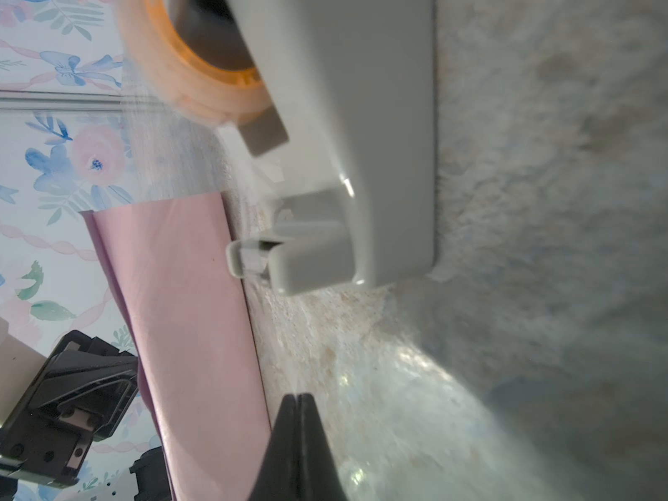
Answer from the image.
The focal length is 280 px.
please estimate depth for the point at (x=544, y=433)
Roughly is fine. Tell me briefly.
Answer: The range from the camera to the point at (x=544, y=433) is 7 cm.
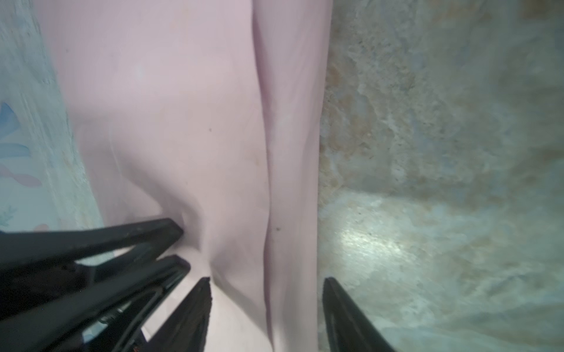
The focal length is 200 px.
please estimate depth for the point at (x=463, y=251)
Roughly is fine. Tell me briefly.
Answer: The range from the camera to the point at (x=463, y=251) is 11 cm.
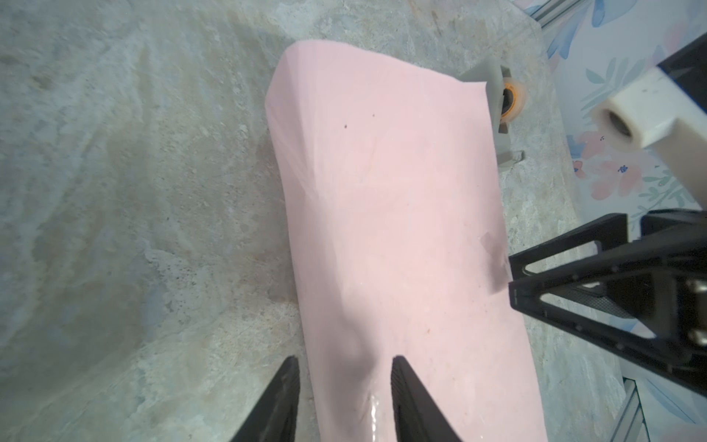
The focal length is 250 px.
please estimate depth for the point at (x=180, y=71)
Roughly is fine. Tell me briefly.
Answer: The range from the camera to the point at (x=180, y=71) is 15 cm.
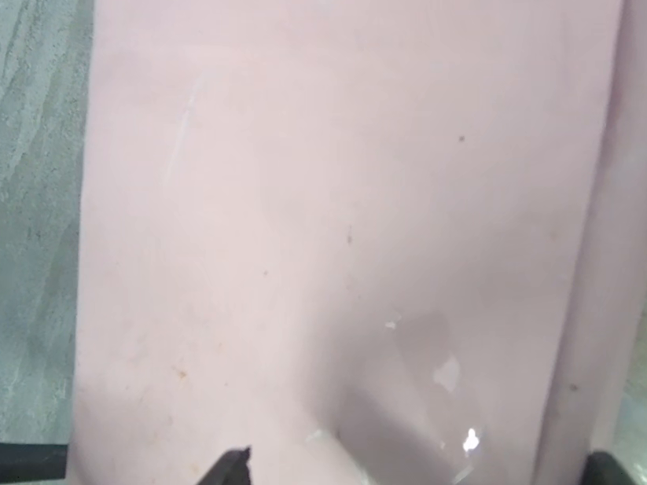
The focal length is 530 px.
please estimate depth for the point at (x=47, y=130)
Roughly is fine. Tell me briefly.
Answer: The range from the camera to the point at (x=47, y=130) is 34 cm.
